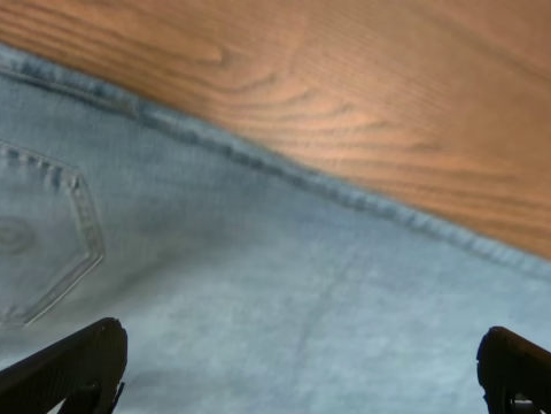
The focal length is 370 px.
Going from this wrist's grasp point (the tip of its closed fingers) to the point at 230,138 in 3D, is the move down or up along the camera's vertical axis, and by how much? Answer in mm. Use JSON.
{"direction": "up", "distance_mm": 83}

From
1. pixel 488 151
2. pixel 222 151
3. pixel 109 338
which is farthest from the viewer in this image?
pixel 488 151

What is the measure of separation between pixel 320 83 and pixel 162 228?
0.157 meters

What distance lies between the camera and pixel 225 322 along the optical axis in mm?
298

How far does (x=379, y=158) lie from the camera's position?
0.291m

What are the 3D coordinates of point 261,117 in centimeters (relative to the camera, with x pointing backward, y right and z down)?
(-27.3, -1.0, -6.4)

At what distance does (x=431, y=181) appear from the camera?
0.302 m

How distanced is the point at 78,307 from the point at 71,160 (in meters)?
0.106

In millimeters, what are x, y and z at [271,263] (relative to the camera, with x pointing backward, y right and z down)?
(-294, -3, 45)

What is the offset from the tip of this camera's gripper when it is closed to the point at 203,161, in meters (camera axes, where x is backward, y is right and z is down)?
(-0.178, -0.058, -0.066)

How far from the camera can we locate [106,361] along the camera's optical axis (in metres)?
0.090

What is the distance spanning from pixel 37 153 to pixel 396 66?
0.261 meters

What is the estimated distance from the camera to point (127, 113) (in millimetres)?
260

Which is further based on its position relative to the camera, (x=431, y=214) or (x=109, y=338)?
(x=431, y=214)

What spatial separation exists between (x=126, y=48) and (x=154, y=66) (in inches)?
0.77

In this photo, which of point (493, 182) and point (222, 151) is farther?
point (493, 182)

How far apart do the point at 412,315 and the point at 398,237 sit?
0.075 meters

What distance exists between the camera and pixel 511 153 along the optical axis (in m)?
0.308

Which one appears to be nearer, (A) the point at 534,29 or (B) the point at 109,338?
(B) the point at 109,338

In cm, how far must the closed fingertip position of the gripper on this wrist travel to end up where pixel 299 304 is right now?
21.4

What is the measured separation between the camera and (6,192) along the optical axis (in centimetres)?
25.9

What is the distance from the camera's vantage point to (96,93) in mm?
255

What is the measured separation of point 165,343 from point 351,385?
16.5cm

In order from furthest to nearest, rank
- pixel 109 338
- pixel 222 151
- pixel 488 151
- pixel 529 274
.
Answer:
pixel 529 274 → pixel 488 151 → pixel 222 151 → pixel 109 338

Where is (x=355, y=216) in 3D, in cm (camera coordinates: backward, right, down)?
(-29.7, 6.5, 0.8)

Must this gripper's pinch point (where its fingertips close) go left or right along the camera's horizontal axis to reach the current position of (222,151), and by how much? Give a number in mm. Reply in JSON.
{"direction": "left", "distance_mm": 45}

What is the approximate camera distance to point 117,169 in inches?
10.46
